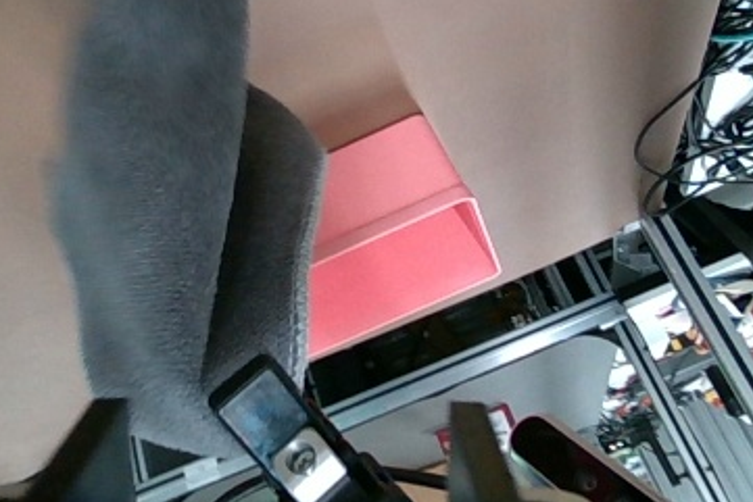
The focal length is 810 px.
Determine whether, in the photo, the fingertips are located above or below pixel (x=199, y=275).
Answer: below
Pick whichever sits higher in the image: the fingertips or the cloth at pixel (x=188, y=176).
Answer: the cloth at pixel (x=188, y=176)
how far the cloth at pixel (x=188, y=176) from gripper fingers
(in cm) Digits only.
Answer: 12.1
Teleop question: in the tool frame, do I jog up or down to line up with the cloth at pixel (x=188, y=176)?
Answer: up
